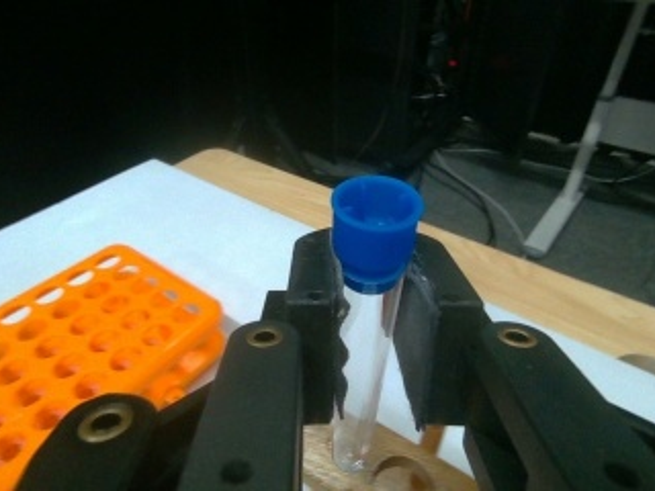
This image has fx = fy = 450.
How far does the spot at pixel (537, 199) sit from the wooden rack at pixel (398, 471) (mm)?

1680 millimeters

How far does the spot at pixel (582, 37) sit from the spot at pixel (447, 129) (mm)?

595 millimeters

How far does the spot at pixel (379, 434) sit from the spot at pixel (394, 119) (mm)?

1429 millimeters

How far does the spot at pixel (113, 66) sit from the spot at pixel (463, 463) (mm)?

1327 millimeters

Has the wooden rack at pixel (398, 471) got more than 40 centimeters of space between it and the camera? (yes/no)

No

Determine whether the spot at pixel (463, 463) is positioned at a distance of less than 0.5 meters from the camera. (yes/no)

Yes

